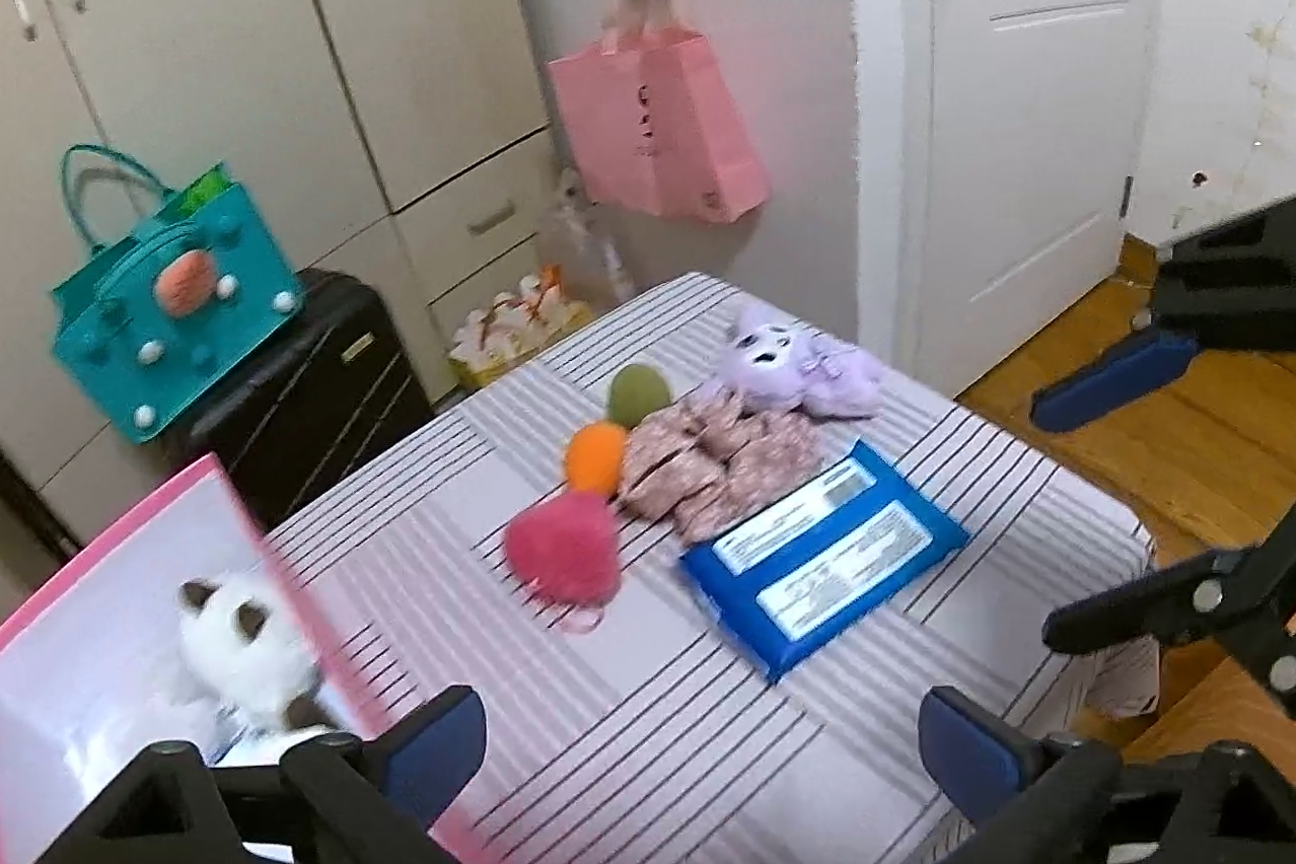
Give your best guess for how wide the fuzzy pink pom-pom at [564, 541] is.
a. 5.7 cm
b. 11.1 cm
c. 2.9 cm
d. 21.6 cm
a.
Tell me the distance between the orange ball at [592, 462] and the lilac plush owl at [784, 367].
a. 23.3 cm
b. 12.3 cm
b.
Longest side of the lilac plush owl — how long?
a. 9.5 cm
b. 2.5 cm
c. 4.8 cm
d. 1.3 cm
a.
